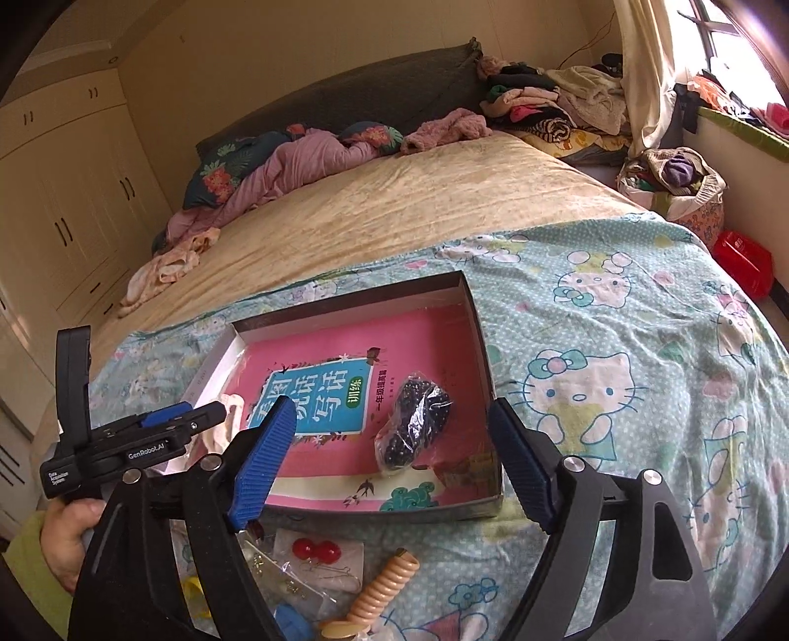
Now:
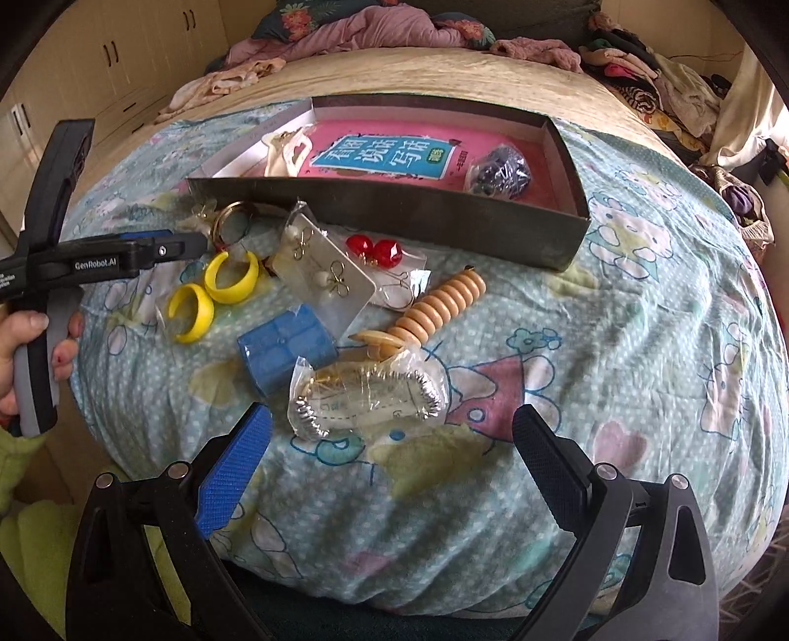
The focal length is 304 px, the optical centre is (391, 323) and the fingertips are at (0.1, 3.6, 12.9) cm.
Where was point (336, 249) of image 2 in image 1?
[283, 570]
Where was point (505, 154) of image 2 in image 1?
[415, 393]
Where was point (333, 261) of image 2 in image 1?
[285, 579]
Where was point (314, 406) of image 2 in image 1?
out of view
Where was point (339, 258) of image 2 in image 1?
[287, 577]
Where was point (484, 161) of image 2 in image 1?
[397, 409]
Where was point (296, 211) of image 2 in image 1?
[242, 539]
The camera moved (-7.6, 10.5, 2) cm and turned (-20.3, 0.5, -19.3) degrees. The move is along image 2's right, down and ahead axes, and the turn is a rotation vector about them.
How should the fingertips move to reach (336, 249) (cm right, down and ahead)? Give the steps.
Match in image 1: (283, 570)
Lens distortion: too large to triangulate
Depth ~ 14.9 cm
Right of the camera ~ -2.8 cm
Down from the camera ~ -3.8 cm
Offset = (right, down, depth) - fingertips = (-2.8, -3.8, 14.9) - (0.1, 3.6, 12.9) = (-2.9, -7.4, 2.0) cm
Is that point where the fingertips would close? no
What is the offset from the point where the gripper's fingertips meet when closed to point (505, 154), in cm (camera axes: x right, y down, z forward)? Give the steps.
Match in image 1: (415, 393)
Lens distortion: too large to triangulate
Depth ~ 18.8 cm
Right of the camera ~ 8.4 cm
Down from the camera ~ -12.6 cm
Offset = (right, down, depth) - fingertips = (8.4, -12.6, 18.8) - (0.1, 3.6, 12.9) = (8.3, -16.2, 5.9) cm
Is that point where the fingertips would close? no
